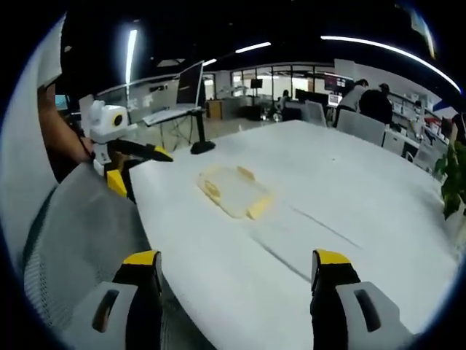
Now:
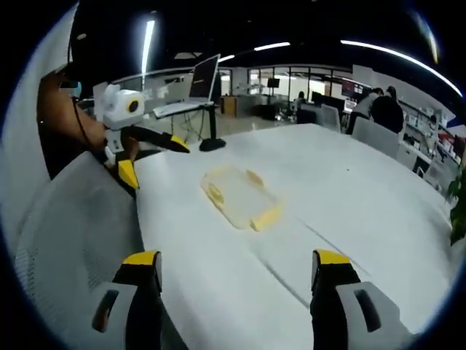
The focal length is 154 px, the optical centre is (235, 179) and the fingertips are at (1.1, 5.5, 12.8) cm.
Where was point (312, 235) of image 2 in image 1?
[306, 219]
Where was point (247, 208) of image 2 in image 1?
[242, 200]
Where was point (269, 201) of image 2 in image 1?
[260, 193]
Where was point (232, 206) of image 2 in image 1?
[228, 199]
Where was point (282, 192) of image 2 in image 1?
[273, 184]
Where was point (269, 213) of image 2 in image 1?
[262, 203]
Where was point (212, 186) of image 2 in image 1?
[208, 183]
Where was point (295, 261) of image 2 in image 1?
[293, 242]
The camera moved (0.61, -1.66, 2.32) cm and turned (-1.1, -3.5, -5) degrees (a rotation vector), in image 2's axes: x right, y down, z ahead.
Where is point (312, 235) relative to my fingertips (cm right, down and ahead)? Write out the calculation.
In image 1: (306, 219)
Lens distortion: too large to triangulate
Depth ≈ 22.8 cm
Right of the camera ≈ 13.3 cm
Down from the camera ≈ 9.6 cm
From the fingertips = (right, down, depth) - fingertips = (13.3, 9.6, 22.8) - (1.1, 5.5, 12.8) = (12.2, 4.1, 10.0) cm
If I closed now, would that point be between the fingertips? no
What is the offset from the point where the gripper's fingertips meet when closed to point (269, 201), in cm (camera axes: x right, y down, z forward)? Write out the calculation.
In image 1: (260, 193)
Lens distortion: small
Corrected for the turn = (260, 193) rotated by (1.1, 3.5, 5) degrees = (268, 193)
Disparity in y = 193 - 201 = -8 px, too small to triangulate
Depth ≈ 30.6 cm
Right of the camera ≈ 6.9 cm
Down from the camera ≈ 4.5 cm
From the fingertips = (right, down, depth) - fingertips = (6.9, 4.5, 30.6) - (1.1, 5.5, 12.8) = (5.8, -1.0, 17.8) cm
If I closed now, would that point be between the fingertips? no
